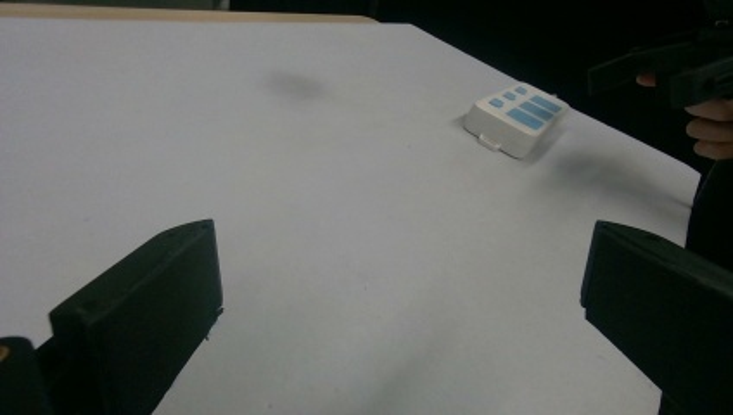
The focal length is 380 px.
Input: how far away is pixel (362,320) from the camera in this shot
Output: about 7.2 in
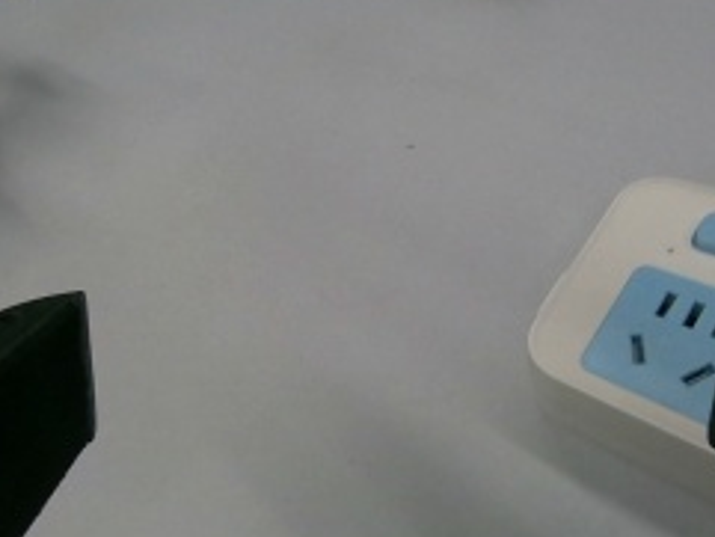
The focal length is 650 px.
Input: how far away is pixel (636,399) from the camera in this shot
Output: about 5.8 in
